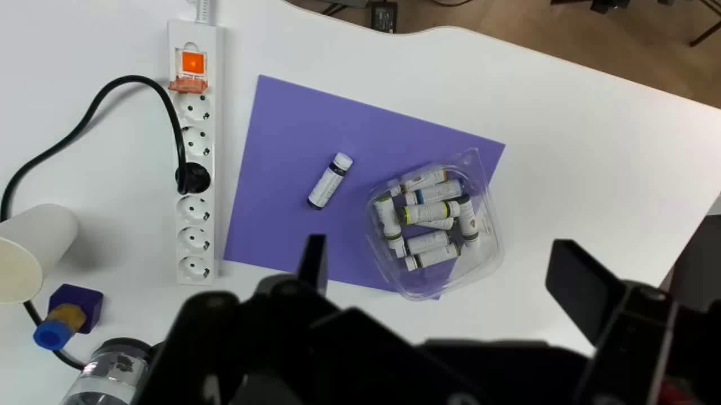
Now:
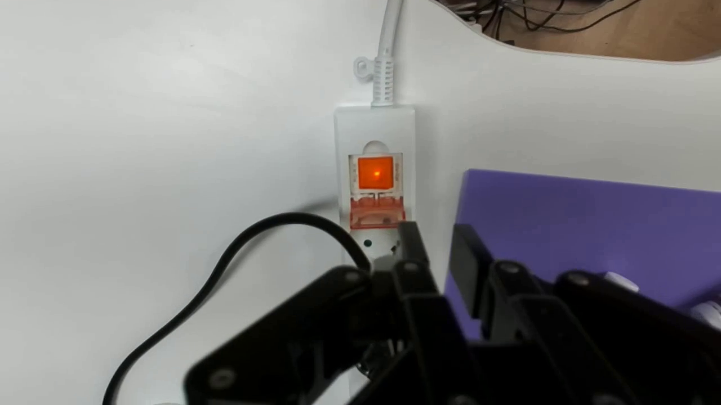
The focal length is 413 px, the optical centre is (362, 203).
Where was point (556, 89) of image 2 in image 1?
[312, 34]
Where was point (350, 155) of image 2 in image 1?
[176, 48]
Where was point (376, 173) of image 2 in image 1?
[193, 63]
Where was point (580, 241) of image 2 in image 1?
[326, 131]
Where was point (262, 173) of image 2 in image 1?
[126, 53]
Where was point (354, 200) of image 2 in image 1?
[178, 77]
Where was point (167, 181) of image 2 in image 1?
[58, 47]
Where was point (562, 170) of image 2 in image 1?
[316, 85]
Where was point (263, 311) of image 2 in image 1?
[123, 148]
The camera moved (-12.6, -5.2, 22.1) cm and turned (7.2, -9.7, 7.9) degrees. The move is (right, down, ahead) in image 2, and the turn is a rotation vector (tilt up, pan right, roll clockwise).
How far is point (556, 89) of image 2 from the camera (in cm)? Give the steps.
Same point in image 1: (312, 34)
Lens distortion: small
With the camera's turn undone = (312, 34) rotated by (-7.2, 9.7, -7.9) degrees = (365, 96)
Disparity in x = 365 - 556 = -191 px
Pixels from centre = 365 - 362 = 3 px
Depth = (focal length · move right - pixels from centre · move ahead) / disparity = (413 · (-12.6) - 3 · 22.1) / (-191) = (-5203.8 - 66.3) / (-191) = -5270.1 / (-191) = 27.6 cm
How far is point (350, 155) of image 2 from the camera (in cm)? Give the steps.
Same point in image 1: (176, 48)
Lens distortion: small
With the camera's turn undone = (176, 48) rotated by (-7.2, 9.7, -7.9) degrees = (245, 132)
Disparity in x = 245 - 350 = -105 px
Pixels from centre = 245 - 362 = -117 px
Depth = (focal length · move right - pixels from centre · move ahead) / disparity = (413 · (-12.6) - (-117) · 22.1) / (-105) = (-5203.8 - (-2585.7)) / (-105) = -2618.1 / (-105) = 24.9 cm
